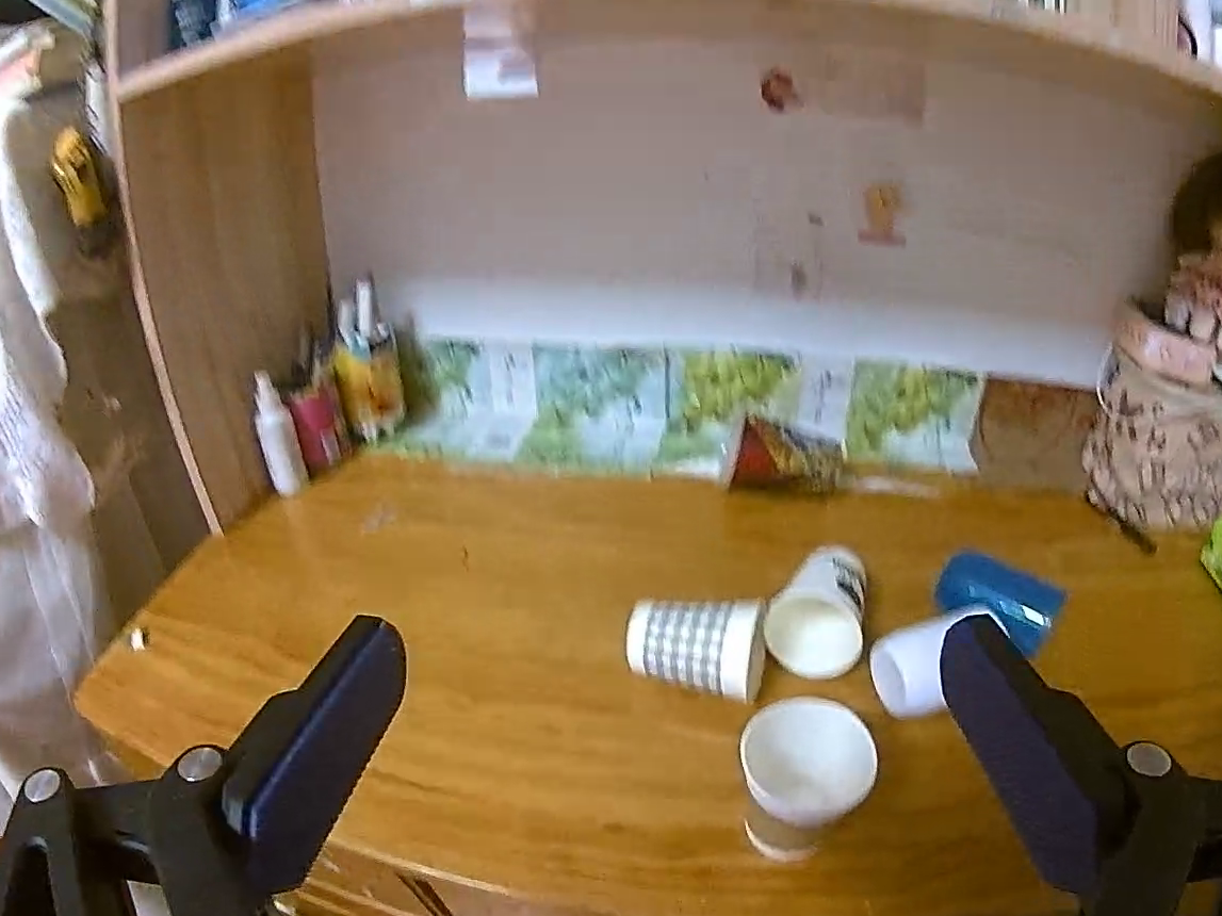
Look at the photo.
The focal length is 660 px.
Prompt: Treating the picture as a map oriented with north at the top, which is further south: the red patterned cup at (785, 457) or the white printed cup at (817, 612)?
Response: the white printed cup

Prompt: Cutting a taut straight cable from the camera to each object, which object, the checked cup at (696, 644) or the red patterned cup at (785, 457), gets the shorter cable?
Response: the checked cup

